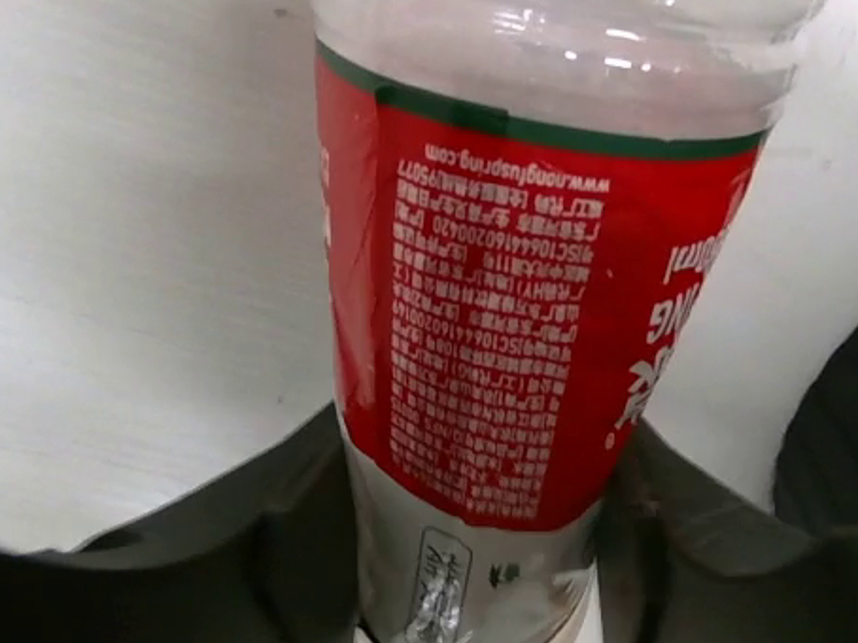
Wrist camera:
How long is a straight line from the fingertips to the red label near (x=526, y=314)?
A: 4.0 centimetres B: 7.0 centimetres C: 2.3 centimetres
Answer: B
